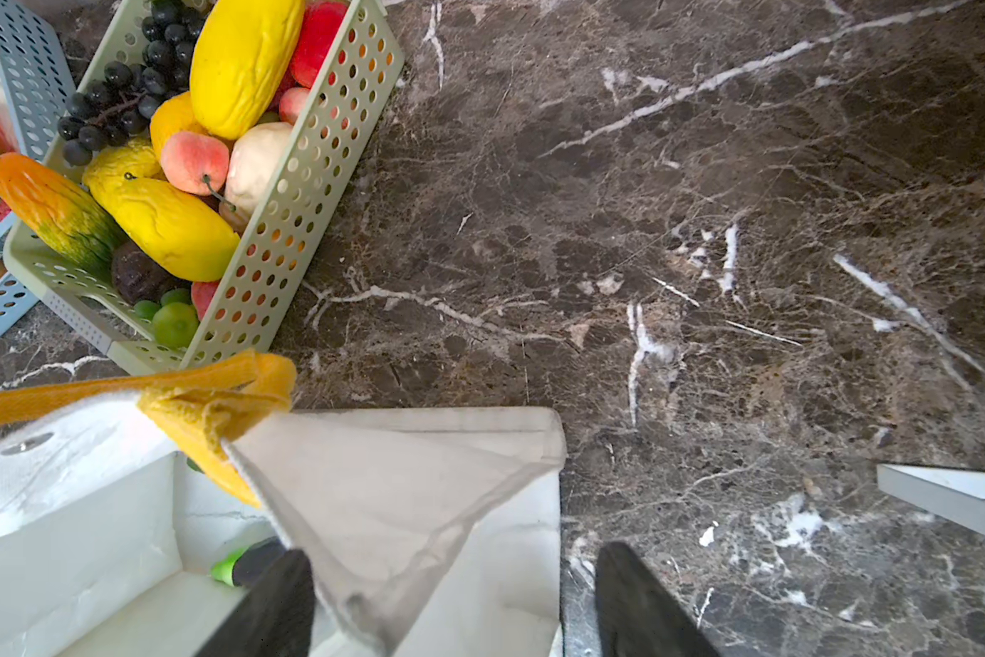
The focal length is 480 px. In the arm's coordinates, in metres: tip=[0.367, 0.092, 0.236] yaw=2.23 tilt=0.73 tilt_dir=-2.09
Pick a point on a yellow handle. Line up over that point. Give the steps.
Yellow handle: at (211, 402)
Going straight down, the gripper lands at: (561, 457)
Error right in the picture: about -0.077 m
Error up in the picture: about 0.031 m
Picture right, in the arm's axes = (cos(yaw), sin(yaw)) = (cos(2.23), sin(2.23)) = (-0.612, 0.790)
Picture up, in the arm's axes = (-sin(yaw), cos(yaw)) = (-0.790, -0.612)
Move = error right * picture right + error up * picture up = -0.077 * (-0.612, 0.790) + 0.031 * (-0.790, -0.612) = (0.023, -0.080) m
New position = tip + move = (0.367, 0.092) + (0.023, -0.080) = (0.390, 0.012) m
Length of the move = sqrt(0.023^2 + (-0.080)^2) = 0.083 m
Lined up before the move (within 0.02 m)? 0.083 >= 0.02, so no
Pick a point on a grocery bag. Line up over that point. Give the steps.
Grocery bag: at (25, 574)
Going straight down, the gripper lands at: (561, 457)
Error right in the picture: about -0.269 m
Error up in the picture: about -0.051 m
Picture right, in the arm's axes = (cos(yaw), sin(yaw)) = (cos(2.23), sin(2.23)) = (-0.612, 0.790)
Picture up, in the arm's axes = (-sin(yaw), cos(yaw)) = (-0.790, -0.612)
Move = error right * picture right + error up * picture up = -0.269 * (-0.612, 0.790) + (-0.051) * (-0.790, -0.612) = (0.205, -0.181) m
New position = tip + move = (0.367, 0.092) + (0.205, -0.181) = (0.572, -0.089) m
Length of the move = sqrt(0.205^2 + (-0.181)^2) = 0.273 m
Lined up before the move (within 0.02 m)? 0.273 >= 0.02, so no
